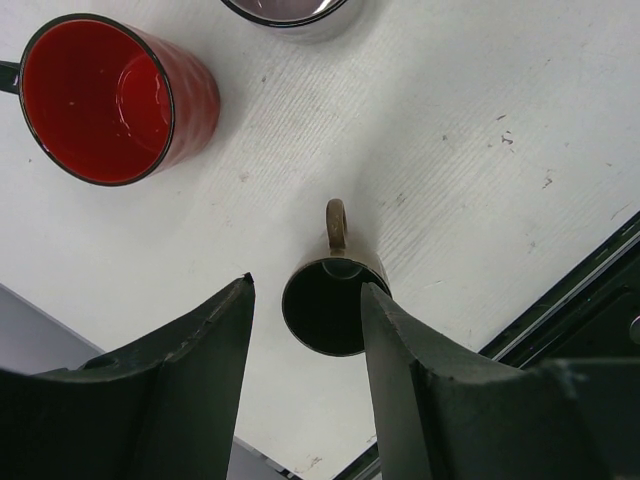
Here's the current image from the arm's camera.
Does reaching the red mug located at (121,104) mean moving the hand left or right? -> left
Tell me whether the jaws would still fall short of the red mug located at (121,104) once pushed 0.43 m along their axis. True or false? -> False.
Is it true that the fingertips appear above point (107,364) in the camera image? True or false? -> True.
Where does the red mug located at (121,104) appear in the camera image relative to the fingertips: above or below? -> Above.
